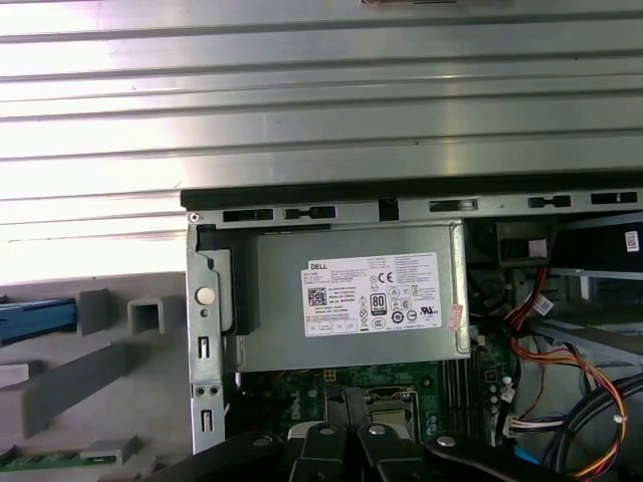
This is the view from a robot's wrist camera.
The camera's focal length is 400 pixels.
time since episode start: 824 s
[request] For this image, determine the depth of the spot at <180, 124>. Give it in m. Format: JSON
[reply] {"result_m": 0.384}
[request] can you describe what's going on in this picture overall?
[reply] an opened desktop computer case sits below a ridged, shiny metal surface, with a dell power supply showing a white label in the middle. there's a green circuit board below it and bundles of colored wires on the right. dark gripper parts poke in from the bottom, and some grey holders with parts in them are on the left.
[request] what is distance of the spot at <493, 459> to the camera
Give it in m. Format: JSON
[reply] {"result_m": 0.092}
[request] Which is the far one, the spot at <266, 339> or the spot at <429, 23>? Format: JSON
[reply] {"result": "spot at <429, 23>"}
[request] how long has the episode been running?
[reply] 824 seconds
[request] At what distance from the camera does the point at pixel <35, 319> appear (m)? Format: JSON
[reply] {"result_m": 0.285}
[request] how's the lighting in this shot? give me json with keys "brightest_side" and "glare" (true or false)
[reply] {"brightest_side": "left", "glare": true}
